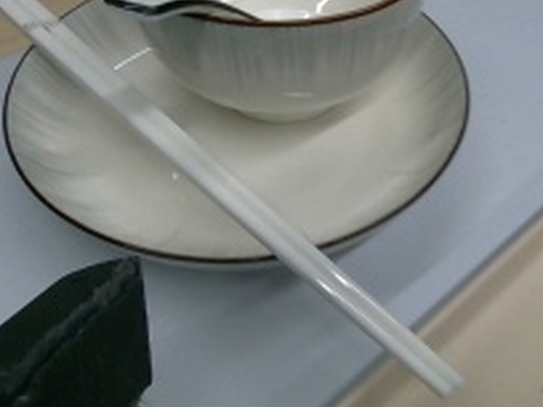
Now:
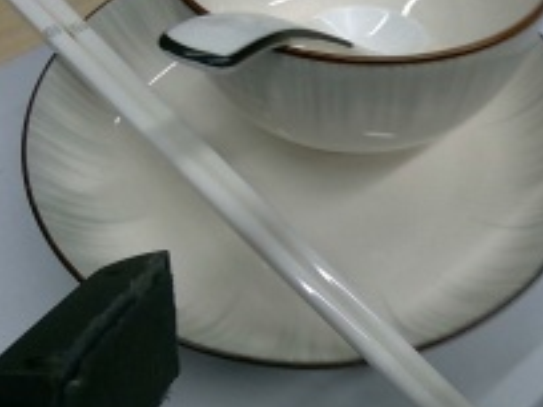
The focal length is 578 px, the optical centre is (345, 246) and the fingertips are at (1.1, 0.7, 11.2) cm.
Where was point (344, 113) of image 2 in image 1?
[259, 72]
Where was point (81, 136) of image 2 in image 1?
[55, 112]
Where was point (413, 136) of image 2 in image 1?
[324, 97]
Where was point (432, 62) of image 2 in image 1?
[320, 24]
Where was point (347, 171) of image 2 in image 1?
[281, 135]
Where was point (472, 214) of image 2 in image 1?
[380, 165]
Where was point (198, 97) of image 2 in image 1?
[157, 83]
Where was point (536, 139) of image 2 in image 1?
[432, 107]
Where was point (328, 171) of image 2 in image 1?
[267, 136]
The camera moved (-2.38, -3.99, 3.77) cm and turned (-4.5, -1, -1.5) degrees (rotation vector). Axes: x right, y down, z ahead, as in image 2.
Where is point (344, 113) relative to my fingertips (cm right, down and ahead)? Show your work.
Same point in image 1: (259, 72)
Lens distortion: small
Corrected for the turn = (259, 72) rotated by (4.5, 1, 1.5) degrees = (272, 20)
Disparity in y = 20 - 113 = -93 px
Pixels from centre = 20 - 246 = -226 px
Depth = (focal length * move down - pixels from centre * move ahead) / disparity = (578 * (-3.99) - (-226) * 3.77) / (-93) = (-2306.22 - (-852.02)) / (-93) = -1454.2 / (-93) = 15.6 cm
Right of the camera = (x - centre x) * depth / focal length = (344 - 345) * 15.6 / 578 = 0.0 cm
Down from the camera = (y - centre y) * depth / focal length = (113 - 246) * 15.6 / 578 = -3.6 cm
Offset = (right, down, depth) - fingertips = (0.0, -3.6, 15.6) - (1.1, 0.7, 11.2) = (-1.1, -4.3, 4.4) cm
Would the fingertips close on that exact spot? no
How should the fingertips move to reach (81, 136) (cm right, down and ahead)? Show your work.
Same point in image 1: (55, 112)
Lens distortion: small
Corrected for the turn = (55, 112) rotated by (4.5, 1, 1.5) degrees = (66, 57)
Disparity in y = 57 - 136 = -79 px
Pixels from centre = 57 - 246 = -189 px
Depth = (focal length * move down - pixels from centre * move ahead) / disparity = (578 * (-3.99) - (-189) * 3.77) / (-79) = (-2306.22 - (-712.53)) / (-79) = -1593.69 / (-79) = 20.2 cm
Right of the camera = (x - centre x) * depth / focal length = (81 - 345) * 20.2 / 578 = -9.2 cm
Down from the camera = (y - centre y) * depth / focal length = (136 - 246) * 20.2 / 578 = -3.8 cm
Offset = (right, down, depth) - fingertips = (-9.2, -3.8, 20.2) - (1.1, 0.7, 11.2) = (-10.3, -4.5, 9.0) cm
Would the fingertips close on that exact spot? no
